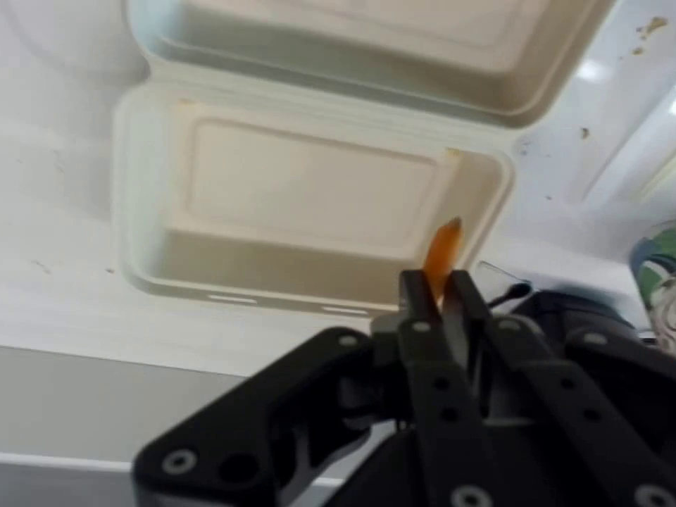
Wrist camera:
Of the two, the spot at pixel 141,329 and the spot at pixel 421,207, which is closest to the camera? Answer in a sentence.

The spot at pixel 421,207 sits closer.

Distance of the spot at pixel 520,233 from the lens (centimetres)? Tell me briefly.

Looks like 41.6 cm.

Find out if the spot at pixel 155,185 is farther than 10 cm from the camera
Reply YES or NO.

YES

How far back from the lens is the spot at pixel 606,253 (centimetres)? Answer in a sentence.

The camera is 43.9 cm from the spot at pixel 606,253.

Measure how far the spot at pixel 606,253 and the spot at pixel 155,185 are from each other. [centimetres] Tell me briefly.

36.5 cm

